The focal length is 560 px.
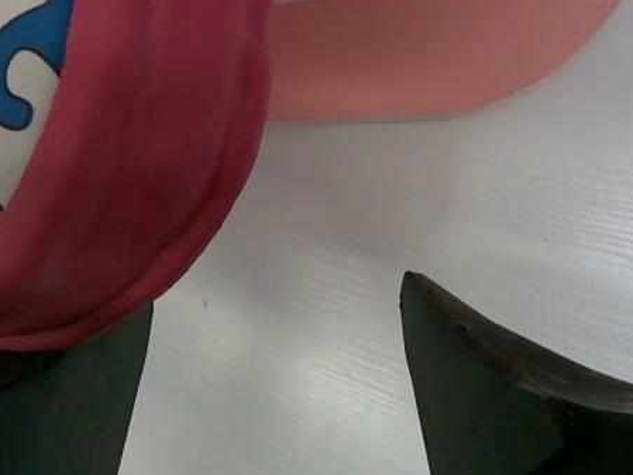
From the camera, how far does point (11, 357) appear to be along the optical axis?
0.297 feet

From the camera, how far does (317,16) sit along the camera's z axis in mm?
263

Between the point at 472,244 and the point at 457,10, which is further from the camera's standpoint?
the point at 472,244

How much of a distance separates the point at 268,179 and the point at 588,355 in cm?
18.0

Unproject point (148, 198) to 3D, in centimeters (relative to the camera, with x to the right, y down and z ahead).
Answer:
(-2.4, -0.6, 7.7)

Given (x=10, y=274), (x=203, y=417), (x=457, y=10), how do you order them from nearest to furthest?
(x=10, y=274) → (x=457, y=10) → (x=203, y=417)

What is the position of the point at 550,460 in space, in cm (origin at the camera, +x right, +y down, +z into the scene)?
(2.7, 2.5, 6.5)

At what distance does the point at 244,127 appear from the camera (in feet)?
0.280

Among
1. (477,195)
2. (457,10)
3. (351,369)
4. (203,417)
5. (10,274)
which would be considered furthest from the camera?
(203,417)

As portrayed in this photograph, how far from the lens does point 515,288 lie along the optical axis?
10.70 inches

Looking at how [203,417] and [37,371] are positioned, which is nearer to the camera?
[37,371]

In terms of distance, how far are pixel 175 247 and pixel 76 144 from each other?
0.026 meters

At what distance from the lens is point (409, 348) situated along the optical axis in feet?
0.468

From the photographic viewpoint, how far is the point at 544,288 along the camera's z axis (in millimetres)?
268

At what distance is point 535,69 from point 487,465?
7.81 inches

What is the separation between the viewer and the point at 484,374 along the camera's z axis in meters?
0.086

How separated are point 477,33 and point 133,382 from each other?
0.666ft

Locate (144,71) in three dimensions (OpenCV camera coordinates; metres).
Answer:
(-0.022, -0.021, 0.068)

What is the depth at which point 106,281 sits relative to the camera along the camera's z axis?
0.084m

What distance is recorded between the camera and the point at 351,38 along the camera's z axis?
0.852 ft

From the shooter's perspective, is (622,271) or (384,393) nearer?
(622,271)

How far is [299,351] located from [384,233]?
8.0 cm

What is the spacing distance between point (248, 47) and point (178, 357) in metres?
0.277
